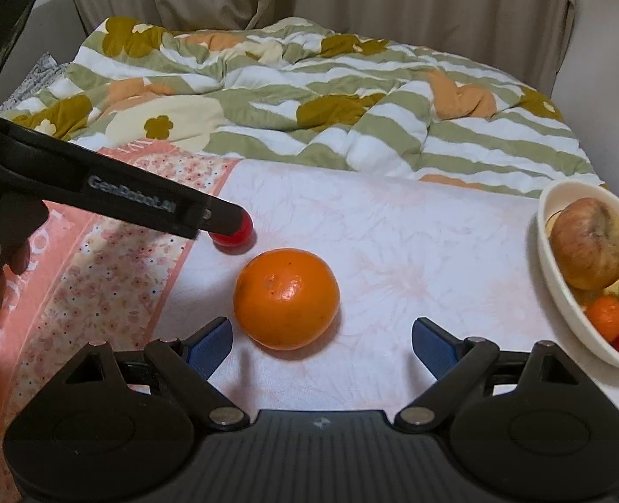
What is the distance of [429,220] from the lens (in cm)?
24.3

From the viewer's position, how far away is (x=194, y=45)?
0.79 metres

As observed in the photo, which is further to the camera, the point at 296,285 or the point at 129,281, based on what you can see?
the point at 129,281

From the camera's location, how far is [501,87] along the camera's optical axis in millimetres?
755

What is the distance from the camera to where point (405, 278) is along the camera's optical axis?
0.700 feet

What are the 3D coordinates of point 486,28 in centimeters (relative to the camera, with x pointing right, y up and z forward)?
(70.2, 89.6, 93.3)

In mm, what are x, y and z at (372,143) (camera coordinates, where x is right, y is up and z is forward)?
(106, 183, 524)

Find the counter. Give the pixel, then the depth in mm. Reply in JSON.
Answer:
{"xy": [403, 221], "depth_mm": 243}

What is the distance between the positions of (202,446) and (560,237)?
24.2cm

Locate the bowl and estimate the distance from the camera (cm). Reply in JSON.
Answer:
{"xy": [546, 267], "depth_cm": 18.7}

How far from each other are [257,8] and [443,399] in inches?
52.02

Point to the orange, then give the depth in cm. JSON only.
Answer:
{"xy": [287, 299], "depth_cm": 16.0}

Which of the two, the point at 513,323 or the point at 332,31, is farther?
the point at 332,31

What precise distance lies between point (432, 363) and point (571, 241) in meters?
0.15

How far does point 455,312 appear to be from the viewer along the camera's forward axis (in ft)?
0.65

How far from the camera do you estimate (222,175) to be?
0.901 ft

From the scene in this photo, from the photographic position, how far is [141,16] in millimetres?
997

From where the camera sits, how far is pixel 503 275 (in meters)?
0.21

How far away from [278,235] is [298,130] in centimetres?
46.4

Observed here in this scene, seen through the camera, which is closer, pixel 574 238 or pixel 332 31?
pixel 574 238
